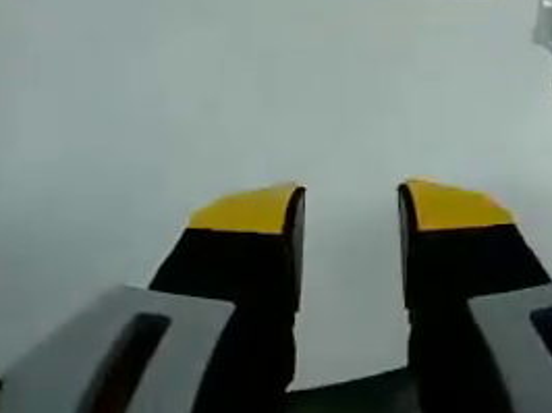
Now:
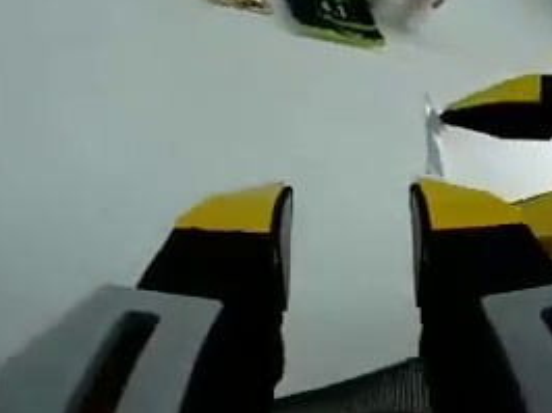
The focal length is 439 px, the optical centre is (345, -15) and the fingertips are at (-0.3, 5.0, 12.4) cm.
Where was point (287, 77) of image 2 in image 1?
[400, 33]
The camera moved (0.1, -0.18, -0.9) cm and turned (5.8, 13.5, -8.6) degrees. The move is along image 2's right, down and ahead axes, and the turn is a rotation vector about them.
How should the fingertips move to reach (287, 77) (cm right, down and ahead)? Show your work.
Same point in image 1: (400, 33)
Lens distortion: small
Corrected for the turn = (400, 33) rotated by (-5.8, -13.5, 8.6) degrees = (285, 79)
Parallax in x = 285 - 287 = -2 px, too small to triangulate
Depth by eye: about 34.6 cm
Right of the camera: about -4.7 cm
Down from the camera: about 7.4 cm
From the fingertips = (right, down, depth) - fingertips = (-4.7, 7.4, 34.6) - (-0.3, 5.0, 12.4) = (-4.4, 2.4, 22.2) cm
Between the fingers? no
